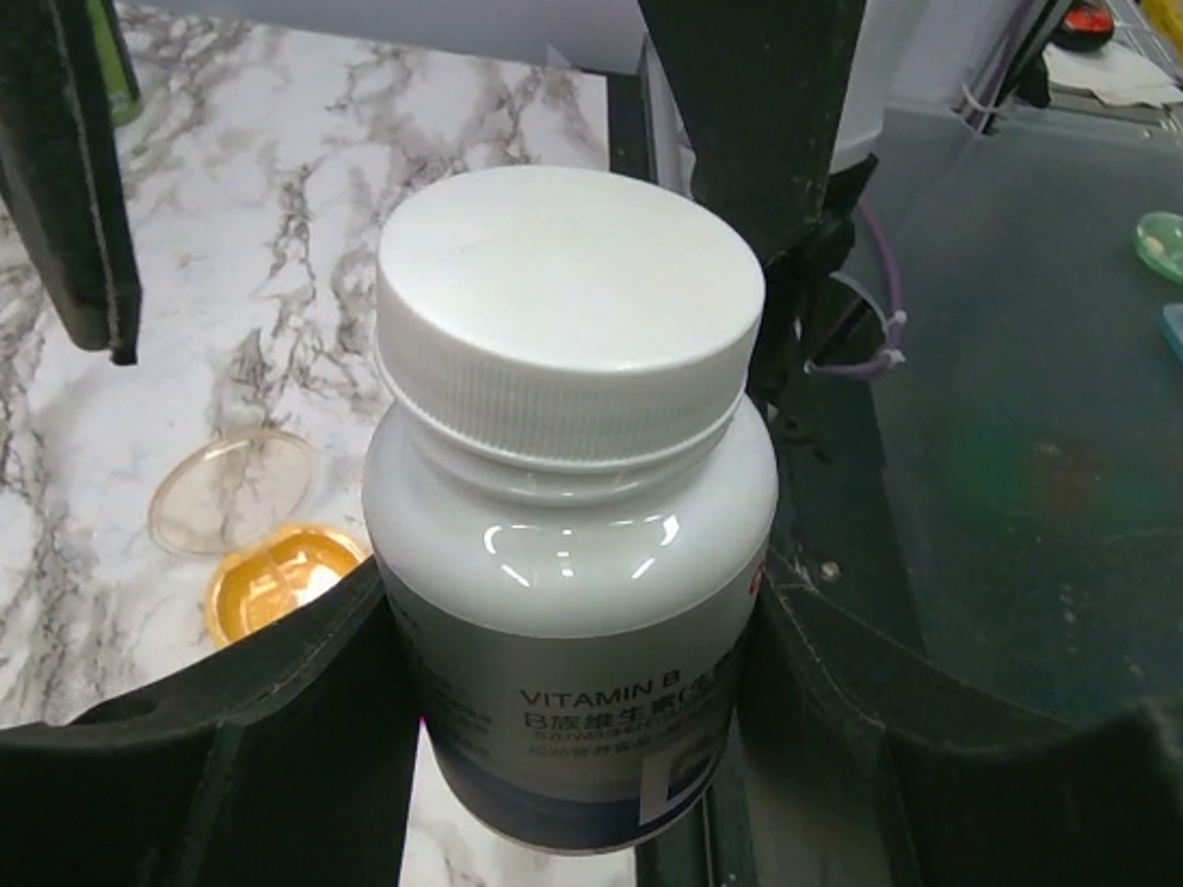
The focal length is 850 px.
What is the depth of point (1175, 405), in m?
0.586
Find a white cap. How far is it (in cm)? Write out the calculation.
Position in the image: (567, 310)
Endpoints: (378, 308), (756, 329)
Size in pixels = √((756 − 378)² + (329 − 308)²) = 379 px
Actual size ≈ 3.4 cm
Distance from the camera = focal length × actual size / size in pixels = 850 × 3.4 / 379 = 7.6 cm
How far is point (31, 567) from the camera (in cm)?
38.1
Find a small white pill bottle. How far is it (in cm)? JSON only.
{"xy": [574, 477], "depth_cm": 7.8}
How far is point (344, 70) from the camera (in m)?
0.619
